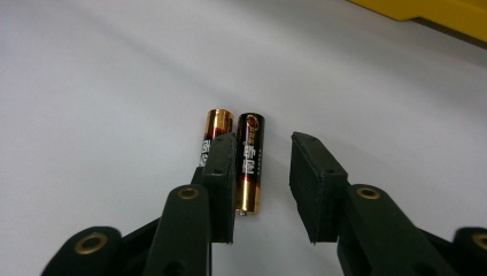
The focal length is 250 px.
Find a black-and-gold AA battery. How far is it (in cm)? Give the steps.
Position in the image: (250, 120)
Edge pixels: (245, 214), (251, 113)
Size in pixels = sqrt((251 - 245)^2 + (214 - 113)^2) = 101 px
Actual size: about 4.9 cm
Depth = focal length * actual size / size in pixels = 250 * 4.9 / 101 = 12.1 cm
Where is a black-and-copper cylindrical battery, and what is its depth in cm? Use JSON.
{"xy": [218, 119], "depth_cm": 12.8}
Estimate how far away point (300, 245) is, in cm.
11.5
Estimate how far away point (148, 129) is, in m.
0.140
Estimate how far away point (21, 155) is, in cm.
13.8
